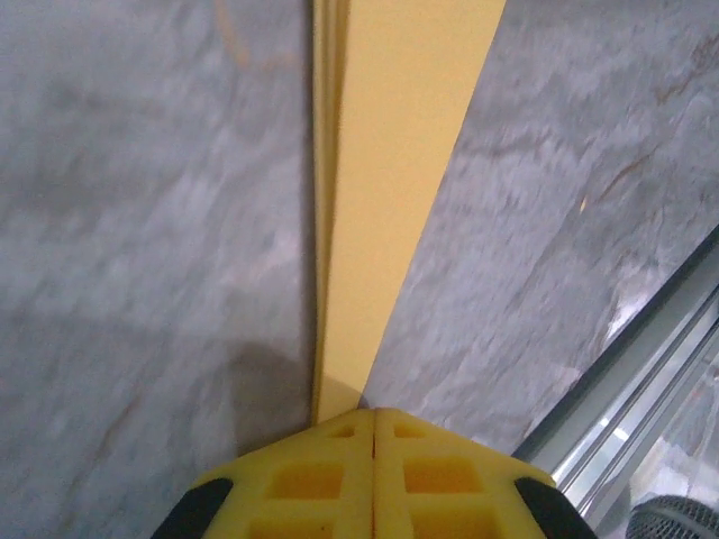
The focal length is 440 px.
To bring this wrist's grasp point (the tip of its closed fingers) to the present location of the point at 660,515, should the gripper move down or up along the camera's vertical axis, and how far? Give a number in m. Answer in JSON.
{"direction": "down", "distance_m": 0.085}

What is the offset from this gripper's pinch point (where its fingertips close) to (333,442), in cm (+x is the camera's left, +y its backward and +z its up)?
(0.7, 1.8, 0.6)

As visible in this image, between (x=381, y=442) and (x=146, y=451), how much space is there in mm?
37

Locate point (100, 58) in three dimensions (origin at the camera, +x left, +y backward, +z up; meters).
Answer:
(0.030, -0.050, 0.024)

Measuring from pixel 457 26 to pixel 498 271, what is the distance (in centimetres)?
5.5

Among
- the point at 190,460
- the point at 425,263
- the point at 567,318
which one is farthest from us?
the point at 567,318

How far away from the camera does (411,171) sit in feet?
0.270

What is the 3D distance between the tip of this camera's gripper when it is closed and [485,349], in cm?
3.9

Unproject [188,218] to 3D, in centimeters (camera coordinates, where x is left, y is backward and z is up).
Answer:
(2.4, -6.0, 0.7)

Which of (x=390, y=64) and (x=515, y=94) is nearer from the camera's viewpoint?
(x=390, y=64)

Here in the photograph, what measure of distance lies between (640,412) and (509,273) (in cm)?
15.5

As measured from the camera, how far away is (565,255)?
0.126 metres

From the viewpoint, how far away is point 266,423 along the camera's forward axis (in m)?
0.078

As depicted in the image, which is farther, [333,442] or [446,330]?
[446,330]

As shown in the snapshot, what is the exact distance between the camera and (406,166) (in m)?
0.081

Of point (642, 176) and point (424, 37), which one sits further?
point (642, 176)

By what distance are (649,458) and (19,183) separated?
29.1cm

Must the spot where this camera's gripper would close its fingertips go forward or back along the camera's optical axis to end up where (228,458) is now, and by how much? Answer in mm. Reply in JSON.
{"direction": "back", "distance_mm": 18}

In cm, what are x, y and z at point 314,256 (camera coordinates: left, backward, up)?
(0.9, -7.4, 0.2)

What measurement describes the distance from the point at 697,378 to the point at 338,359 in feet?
0.876

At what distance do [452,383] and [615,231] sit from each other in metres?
0.079

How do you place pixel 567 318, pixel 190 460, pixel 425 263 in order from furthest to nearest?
pixel 567 318 → pixel 425 263 → pixel 190 460

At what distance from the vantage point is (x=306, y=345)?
0.257 feet

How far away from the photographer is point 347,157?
7.3 centimetres

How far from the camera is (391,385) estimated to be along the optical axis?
0.312 feet

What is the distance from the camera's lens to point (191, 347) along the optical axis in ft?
0.215

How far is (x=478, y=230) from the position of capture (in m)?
0.099
